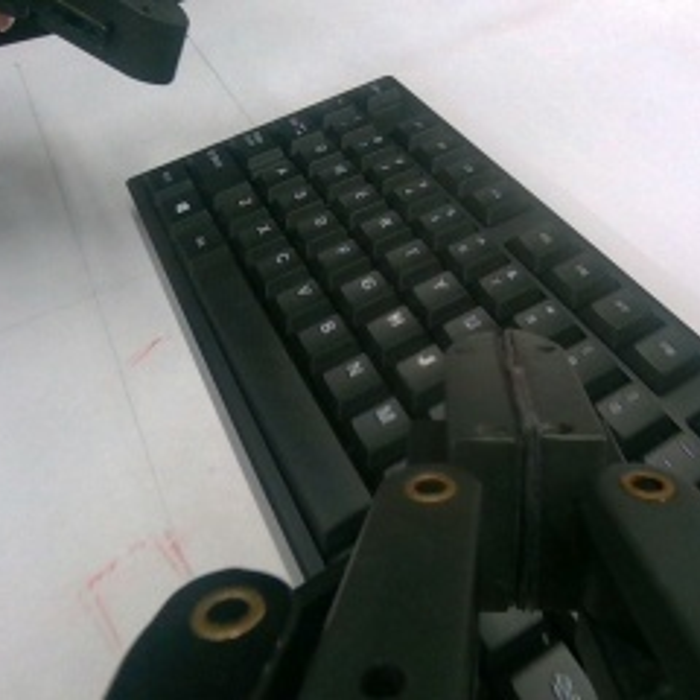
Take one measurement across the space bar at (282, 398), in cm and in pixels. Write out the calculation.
Actual size ≈ 1.6 cm
Edge pixels: (254, 413), (303, 388)
Size in the image = sqrt((303 - 254)^2 + (413 - 388)^2) = 55 px
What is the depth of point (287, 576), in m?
0.168
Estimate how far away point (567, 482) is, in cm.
7.6
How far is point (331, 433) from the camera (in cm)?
17.3
